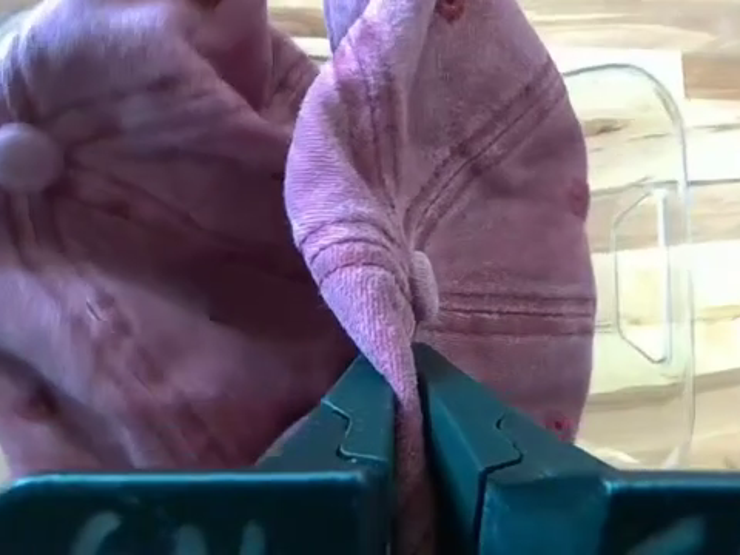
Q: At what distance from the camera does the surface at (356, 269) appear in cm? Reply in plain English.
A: Looks like 9.4 centimeters.
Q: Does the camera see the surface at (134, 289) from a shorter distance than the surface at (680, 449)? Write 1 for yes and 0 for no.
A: 1
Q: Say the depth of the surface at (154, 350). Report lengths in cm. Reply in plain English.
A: 12.5 centimeters from the camera.
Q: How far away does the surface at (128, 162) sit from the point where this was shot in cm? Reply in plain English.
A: 12.9 centimeters.
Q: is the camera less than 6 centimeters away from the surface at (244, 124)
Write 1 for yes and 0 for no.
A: 0
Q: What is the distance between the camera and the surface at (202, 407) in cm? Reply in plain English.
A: Depth: 12.3 centimeters.
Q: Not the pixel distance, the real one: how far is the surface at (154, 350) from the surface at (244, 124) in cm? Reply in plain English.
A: That's roughly 6.2 centimeters.
